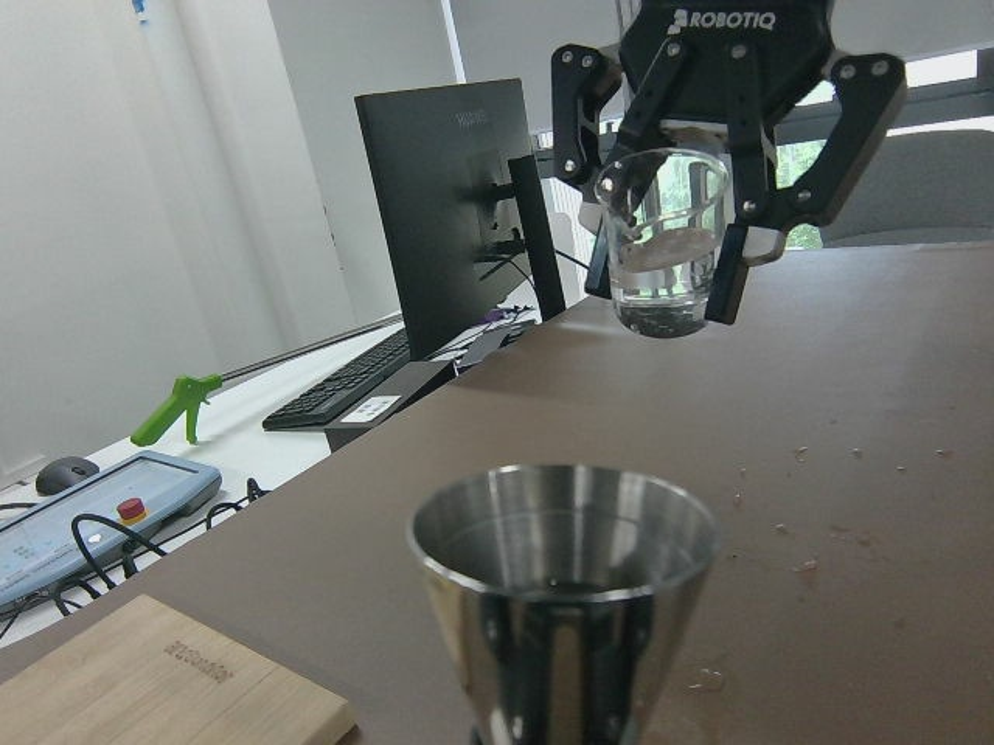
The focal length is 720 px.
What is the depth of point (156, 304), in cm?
258.9
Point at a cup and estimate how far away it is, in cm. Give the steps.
Pixel: (660, 194)
Endpoints: (651, 336), (663, 149)
Apparent size = √((663 - 651)² + (336 - 149)²) = 187 px
True size ≈ 6.9 cm
Depth = focal length · true size / apparent size = 720 · 6.9 / 187 = 26.6 cm
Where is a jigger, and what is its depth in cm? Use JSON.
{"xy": [564, 570], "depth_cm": 20.4}
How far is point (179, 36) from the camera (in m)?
2.29
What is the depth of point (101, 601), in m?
0.57
